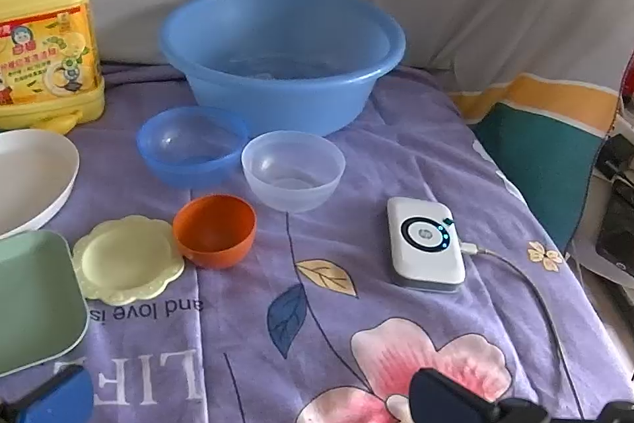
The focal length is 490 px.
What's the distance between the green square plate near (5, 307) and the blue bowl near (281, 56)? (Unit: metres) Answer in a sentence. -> It's about 0.476 m.
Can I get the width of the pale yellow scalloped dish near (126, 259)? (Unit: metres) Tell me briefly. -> About 0.086 m, judging by the image.
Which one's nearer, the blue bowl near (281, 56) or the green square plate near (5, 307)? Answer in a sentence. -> The green square plate is closer to the camera.
